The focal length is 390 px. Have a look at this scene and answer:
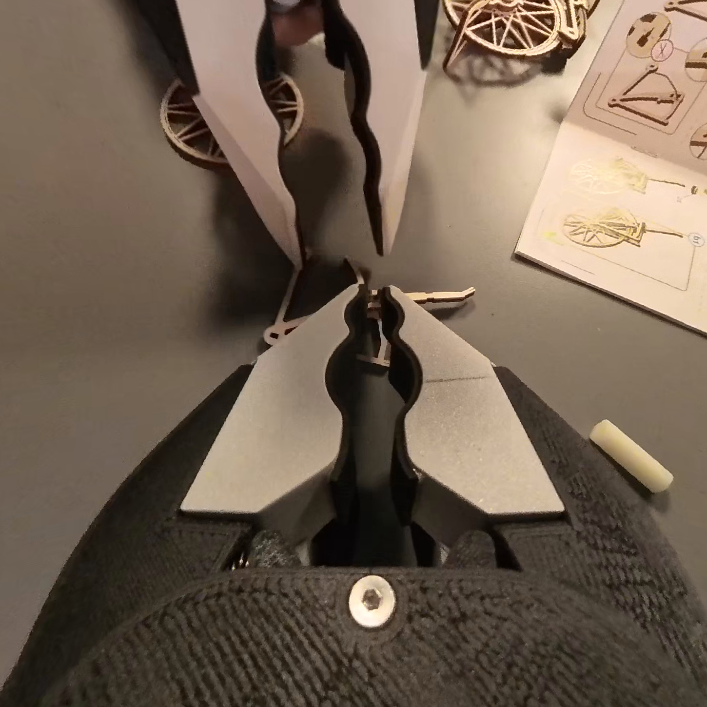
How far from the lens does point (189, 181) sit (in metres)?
0.18

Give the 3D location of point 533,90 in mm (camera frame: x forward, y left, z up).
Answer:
(195, -96, 142)

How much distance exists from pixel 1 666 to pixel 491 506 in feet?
0.51

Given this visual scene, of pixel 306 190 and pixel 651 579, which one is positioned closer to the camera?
pixel 651 579

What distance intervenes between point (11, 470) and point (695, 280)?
0.911 feet

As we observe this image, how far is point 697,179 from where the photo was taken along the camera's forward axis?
0.593 ft

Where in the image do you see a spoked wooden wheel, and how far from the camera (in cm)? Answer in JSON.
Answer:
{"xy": [184, 124], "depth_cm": 18.4}

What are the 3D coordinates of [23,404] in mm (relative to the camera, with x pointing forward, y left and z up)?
(149, 117, -17)

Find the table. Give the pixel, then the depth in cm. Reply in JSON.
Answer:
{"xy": [60, 316], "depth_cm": 15.8}

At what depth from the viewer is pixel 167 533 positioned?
2.59 inches

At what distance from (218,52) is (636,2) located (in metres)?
0.19

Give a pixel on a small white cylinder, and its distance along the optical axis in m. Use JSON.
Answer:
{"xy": [630, 448], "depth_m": 0.138}

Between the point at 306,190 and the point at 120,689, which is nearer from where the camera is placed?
the point at 120,689

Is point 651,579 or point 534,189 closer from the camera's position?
point 651,579

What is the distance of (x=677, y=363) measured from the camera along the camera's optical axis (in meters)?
0.16

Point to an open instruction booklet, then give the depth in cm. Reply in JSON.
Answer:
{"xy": [667, 164], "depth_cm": 18.3}

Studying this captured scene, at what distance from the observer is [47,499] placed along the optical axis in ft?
0.46

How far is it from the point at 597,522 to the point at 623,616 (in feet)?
0.04

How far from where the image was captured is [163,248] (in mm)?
166

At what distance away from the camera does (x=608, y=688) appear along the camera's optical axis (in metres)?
0.04

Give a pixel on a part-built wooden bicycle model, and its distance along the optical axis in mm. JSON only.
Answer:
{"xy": [510, 7], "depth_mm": 188}

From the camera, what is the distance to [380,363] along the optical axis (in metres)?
0.15
